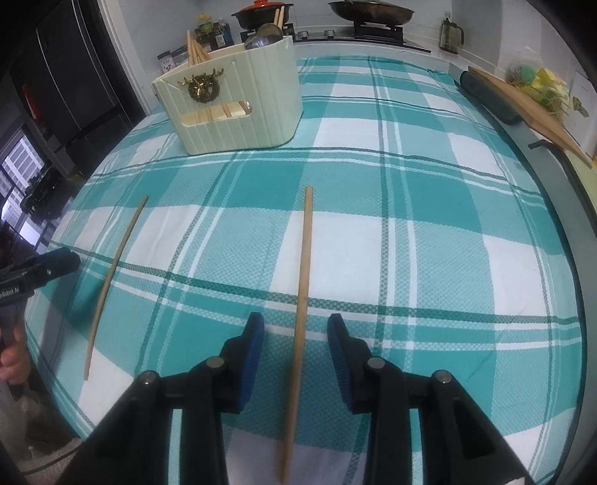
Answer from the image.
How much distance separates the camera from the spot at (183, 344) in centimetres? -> 14.5 centimeters.
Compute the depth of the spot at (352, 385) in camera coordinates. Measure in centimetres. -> 7.1 centimeters.
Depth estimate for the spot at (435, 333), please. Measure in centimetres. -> 12.5 centimeters.
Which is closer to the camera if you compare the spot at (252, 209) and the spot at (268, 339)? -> The spot at (268, 339).
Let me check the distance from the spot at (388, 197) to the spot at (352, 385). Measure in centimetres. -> 16.3 centimeters.
